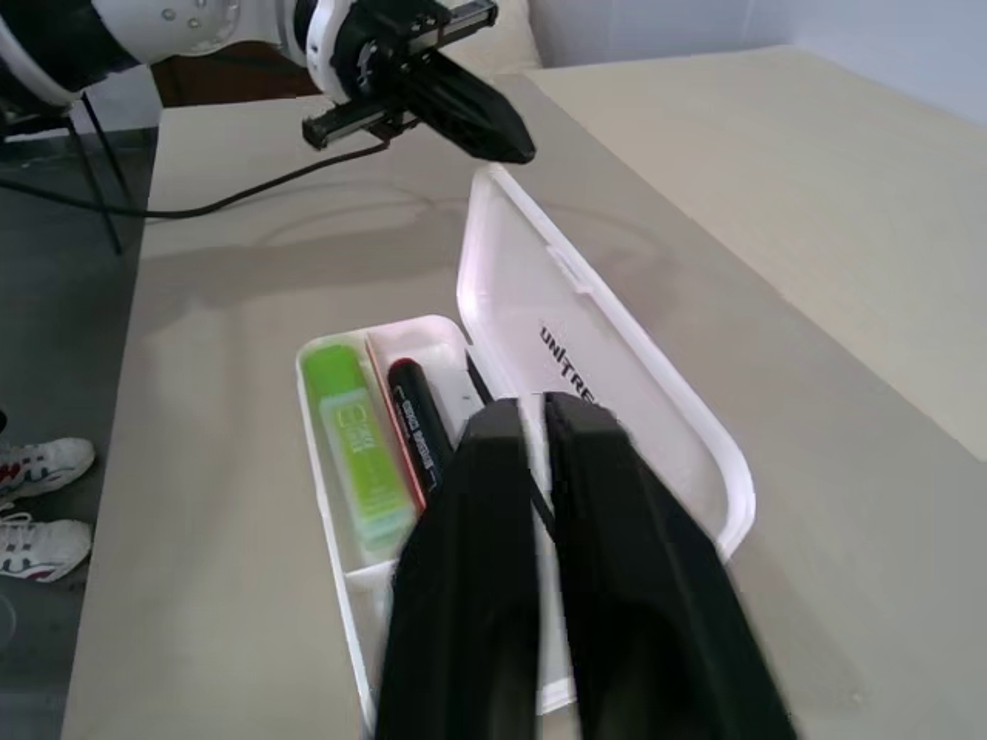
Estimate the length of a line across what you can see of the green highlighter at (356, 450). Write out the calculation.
Actual size ≈ 2.2 cm
Edges: (335, 458), (385, 442)
Size in pixels = √((385 - 335)² + (458 - 442)²) = 52 px
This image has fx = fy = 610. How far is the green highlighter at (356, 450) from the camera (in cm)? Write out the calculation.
Distance = focal length × actual size / size in pixels = 610 × 2.2 / 52 = 25.8 cm
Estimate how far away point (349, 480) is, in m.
0.257
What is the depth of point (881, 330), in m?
0.375
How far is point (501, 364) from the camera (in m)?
0.288
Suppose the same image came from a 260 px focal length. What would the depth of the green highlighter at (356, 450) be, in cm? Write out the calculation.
Distance = focal length × actual size / size in pixels = 260 × 2.2 / 52 = 11.0 cm
